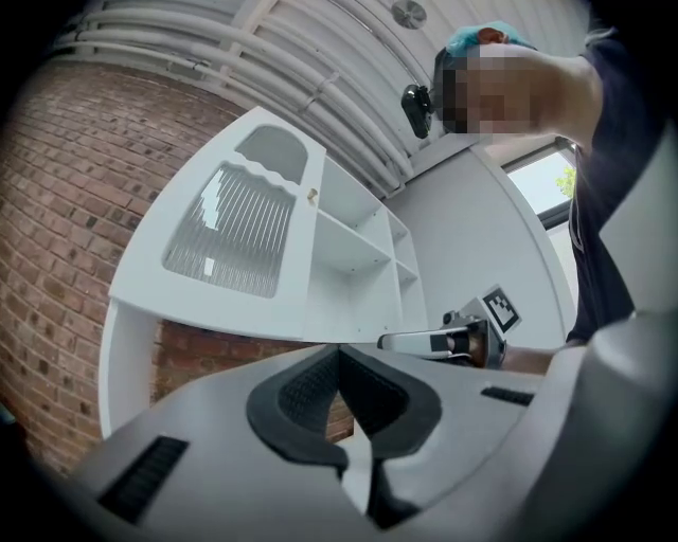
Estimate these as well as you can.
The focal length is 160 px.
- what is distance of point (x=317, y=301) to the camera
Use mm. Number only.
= 616
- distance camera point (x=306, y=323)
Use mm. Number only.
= 555
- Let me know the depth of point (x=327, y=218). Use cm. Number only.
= 44.3
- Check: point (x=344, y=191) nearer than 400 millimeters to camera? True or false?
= False.
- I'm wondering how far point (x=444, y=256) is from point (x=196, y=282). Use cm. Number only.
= 132.1
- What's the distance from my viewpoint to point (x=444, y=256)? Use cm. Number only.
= 105.7
